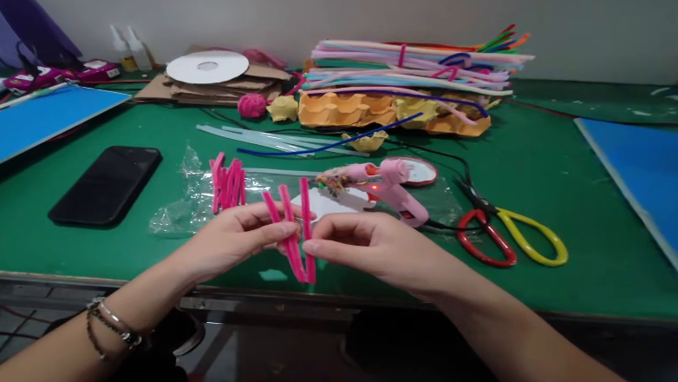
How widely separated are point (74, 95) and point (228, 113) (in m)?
0.286

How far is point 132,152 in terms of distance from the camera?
1.065 ft

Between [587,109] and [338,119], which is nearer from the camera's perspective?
[338,119]

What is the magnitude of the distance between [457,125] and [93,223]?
543 millimetres

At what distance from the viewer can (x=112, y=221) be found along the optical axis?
0.253 metres

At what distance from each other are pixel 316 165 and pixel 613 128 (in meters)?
0.535

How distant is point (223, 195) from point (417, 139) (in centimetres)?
33.8

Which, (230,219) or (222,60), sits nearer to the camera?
(230,219)

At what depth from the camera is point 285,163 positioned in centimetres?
39.2

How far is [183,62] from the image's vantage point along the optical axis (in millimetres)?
461

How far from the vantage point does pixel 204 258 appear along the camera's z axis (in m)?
0.182

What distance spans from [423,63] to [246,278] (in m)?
0.499

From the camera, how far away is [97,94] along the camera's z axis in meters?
0.410

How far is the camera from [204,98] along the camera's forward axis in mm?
454

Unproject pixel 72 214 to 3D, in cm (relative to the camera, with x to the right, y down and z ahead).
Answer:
(-29.6, 3.5, 24.2)

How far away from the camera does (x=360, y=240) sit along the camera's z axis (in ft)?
0.759

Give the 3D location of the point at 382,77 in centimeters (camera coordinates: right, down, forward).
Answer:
(6.2, -24.2, 48.7)

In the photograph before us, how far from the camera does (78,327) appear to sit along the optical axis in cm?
14.4

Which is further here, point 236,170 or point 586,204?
point 586,204

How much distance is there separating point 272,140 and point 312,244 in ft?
0.919

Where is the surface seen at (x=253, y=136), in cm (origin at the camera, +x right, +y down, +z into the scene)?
(-13.4, -11.3, 41.3)

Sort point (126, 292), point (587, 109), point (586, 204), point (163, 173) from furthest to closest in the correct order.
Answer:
point (587, 109)
point (586, 204)
point (163, 173)
point (126, 292)

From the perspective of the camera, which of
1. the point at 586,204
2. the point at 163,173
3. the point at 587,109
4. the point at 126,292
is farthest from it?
the point at 587,109
